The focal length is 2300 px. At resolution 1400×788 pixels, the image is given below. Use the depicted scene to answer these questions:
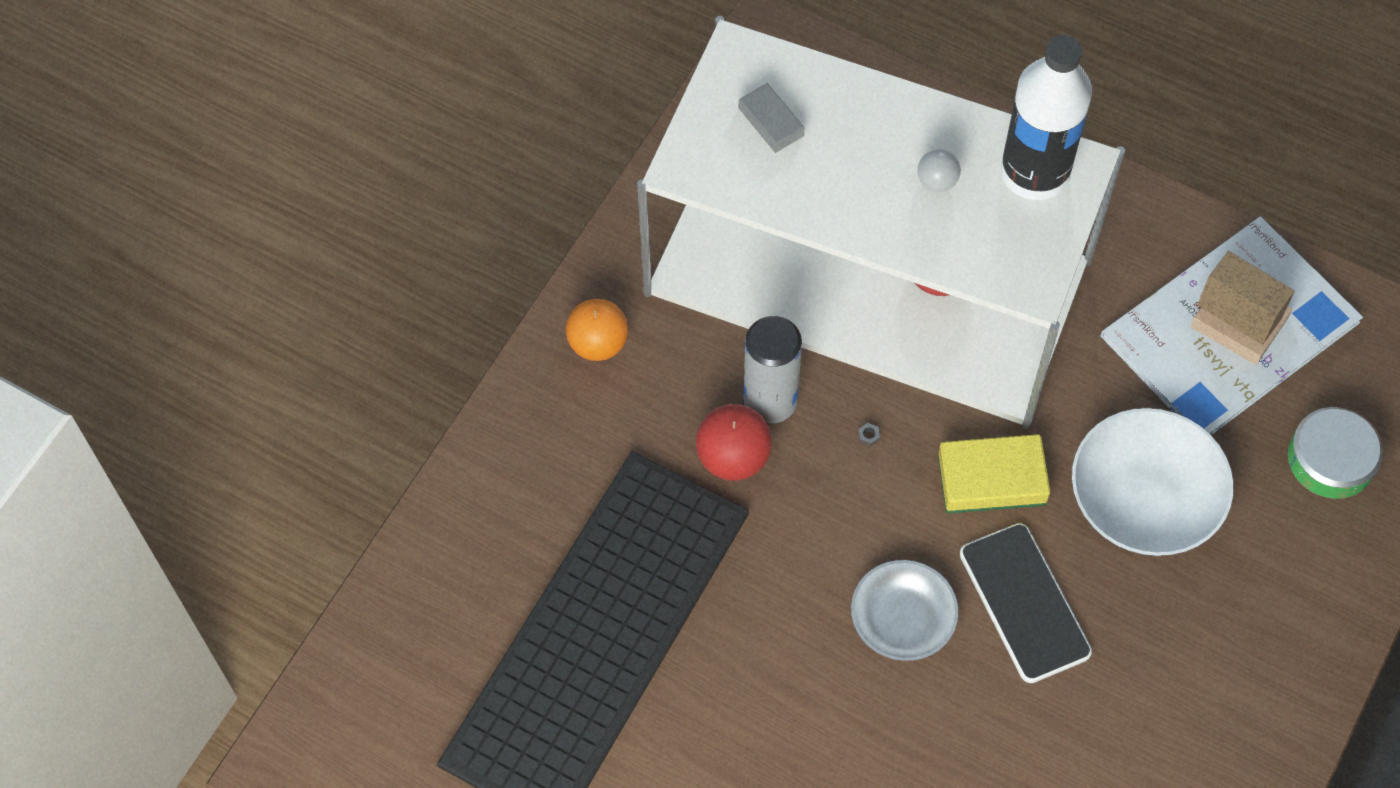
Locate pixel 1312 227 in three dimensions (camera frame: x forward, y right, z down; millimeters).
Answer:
(3345, 892, -243)

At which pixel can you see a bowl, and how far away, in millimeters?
[1152, 481], 2219 millimeters

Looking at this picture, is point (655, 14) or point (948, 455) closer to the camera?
point (948, 455)

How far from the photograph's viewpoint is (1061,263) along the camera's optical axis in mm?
2085

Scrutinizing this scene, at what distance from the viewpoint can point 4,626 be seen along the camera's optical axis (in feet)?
7.65

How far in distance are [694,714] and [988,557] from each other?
0.32 m

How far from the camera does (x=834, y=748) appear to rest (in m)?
2.11

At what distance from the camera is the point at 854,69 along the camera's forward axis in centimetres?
217.9

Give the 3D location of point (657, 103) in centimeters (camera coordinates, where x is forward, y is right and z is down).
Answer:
(344.6, -6.4, -43.6)

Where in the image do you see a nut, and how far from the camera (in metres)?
[869, 429], 2.244 metres

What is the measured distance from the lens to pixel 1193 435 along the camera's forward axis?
2.21 metres

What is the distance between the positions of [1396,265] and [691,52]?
1085mm

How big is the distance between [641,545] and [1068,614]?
0.41 meters

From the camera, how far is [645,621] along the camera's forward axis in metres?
2.15

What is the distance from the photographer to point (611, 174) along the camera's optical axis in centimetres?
339.2

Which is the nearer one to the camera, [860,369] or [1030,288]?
[1030,288]

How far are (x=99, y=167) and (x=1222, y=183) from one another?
1.66 meters

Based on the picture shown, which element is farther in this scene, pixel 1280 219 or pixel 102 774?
pixel 1280 219

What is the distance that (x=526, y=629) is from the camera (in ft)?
7.04
